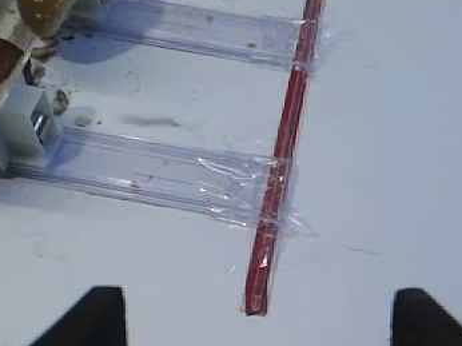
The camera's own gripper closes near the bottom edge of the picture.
**Question:** What distance lies between the red strip and the tips of the gripper? Measure in centimetres.
**Answer:** 25.2

